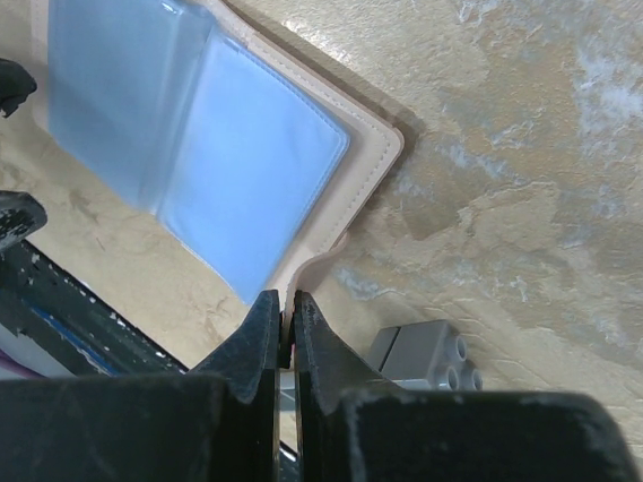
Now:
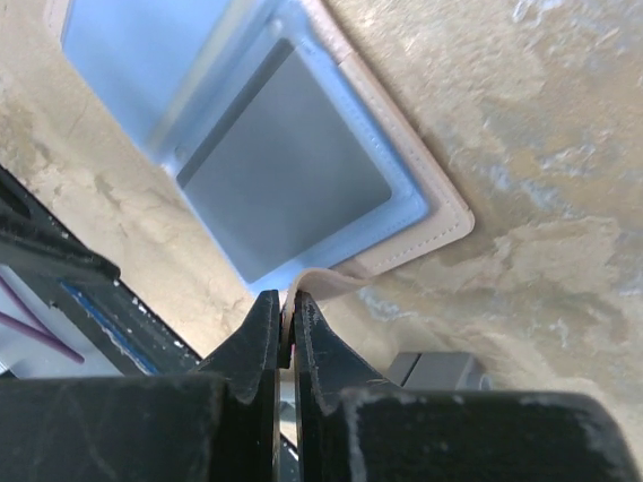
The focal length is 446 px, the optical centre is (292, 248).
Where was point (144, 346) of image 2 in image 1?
[122, 363]
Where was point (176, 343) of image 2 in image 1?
[158, 354]
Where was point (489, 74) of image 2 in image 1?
[443, 67]
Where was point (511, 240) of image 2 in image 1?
[472, 210]
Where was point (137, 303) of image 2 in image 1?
[115, 318]
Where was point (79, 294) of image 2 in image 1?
[51, 317]
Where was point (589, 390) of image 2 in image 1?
[549, 338]
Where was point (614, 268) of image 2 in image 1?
[558, 225]
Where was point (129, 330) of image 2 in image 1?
[106, 348]
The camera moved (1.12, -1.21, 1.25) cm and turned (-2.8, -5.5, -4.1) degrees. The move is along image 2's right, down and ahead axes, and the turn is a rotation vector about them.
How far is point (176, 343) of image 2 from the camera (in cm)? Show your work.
Match in image 1: (158, 354)
Lens distortion: small
Corrected for the turn = (158, 354) rotated by (2.8, 5.5, 4.1) degrees = (198, 321)
Parallax in x = 198 − 176 = 22 px
Pixels from centre = 198 − 292 = -94 px
Depth = (focal length × move right − pixels from centre × move ahead) ÷ parallax = (446 × 1.12 − (-94) × 1.25) ÷ 22 = (499.52 − (-117.5)) ÷ 22 = 617.02 ÷ 22 = 28.0 cm
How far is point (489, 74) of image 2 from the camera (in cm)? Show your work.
Match in image 1: (443, 67)
Lens distortion: small
Corrected for the turn = (443, 67) rotated by (2.8, 5.5, 4.1) degrees = (511, 47)
Parallax in y = 47 − 74 = -27 px
Pixels from centre = 47 − 248 = -201 px
Depth = (focal length × move down − pixels from centre × move ahead) ÷ parallax = (446 × (-1.21) − (-201) × 1.25) ÷ (-27) = (-539.66 − (-251.25)) ÷ (-27) = -288.41 ÷ (-27) = 10.7 cm
